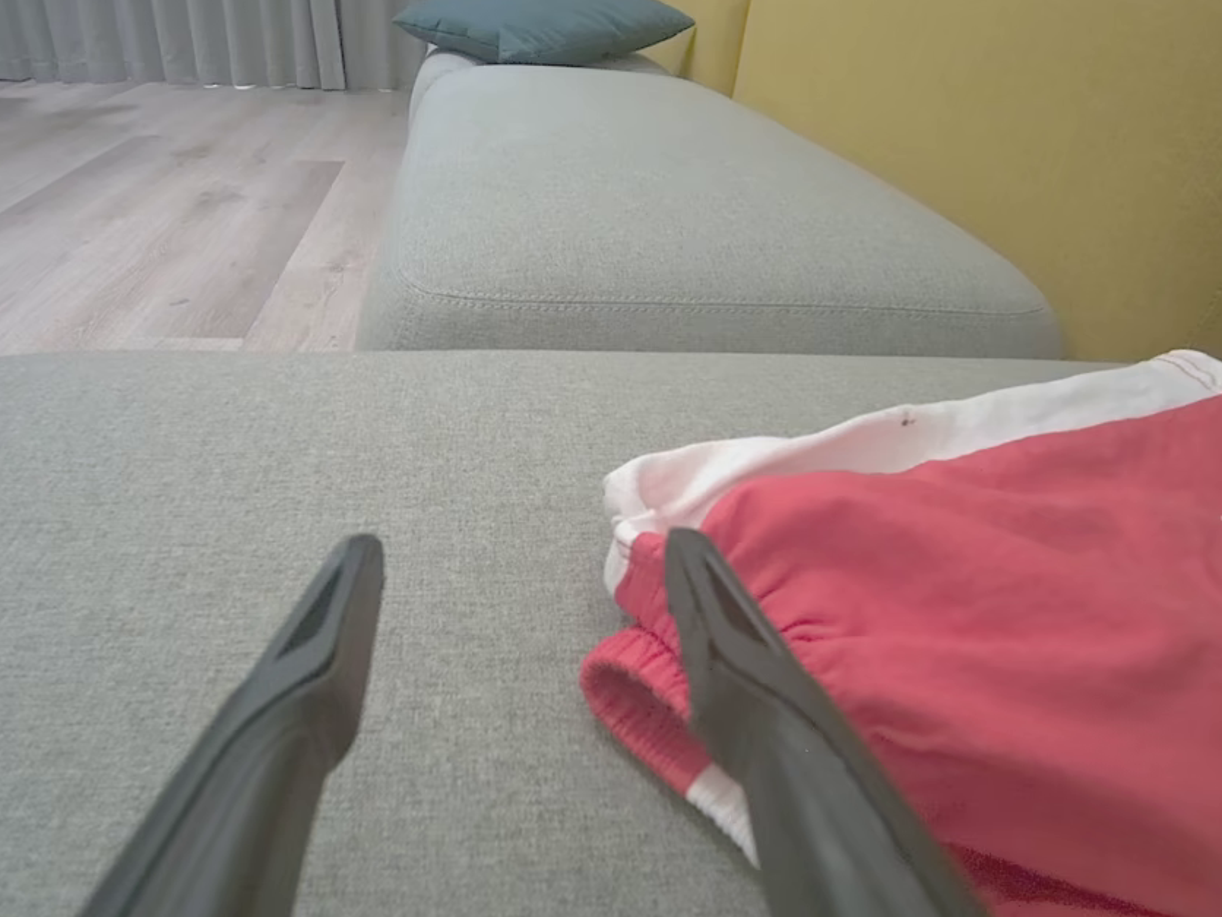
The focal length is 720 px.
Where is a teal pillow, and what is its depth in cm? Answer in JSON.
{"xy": [541, 15], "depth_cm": 138.9}
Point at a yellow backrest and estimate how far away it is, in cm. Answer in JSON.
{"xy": [1117, 126], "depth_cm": 54.5}
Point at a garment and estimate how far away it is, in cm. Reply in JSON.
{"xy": [1047, 666], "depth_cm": 12.6}
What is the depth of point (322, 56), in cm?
313.6
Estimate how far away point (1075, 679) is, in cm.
12.3
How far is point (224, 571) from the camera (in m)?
0.209
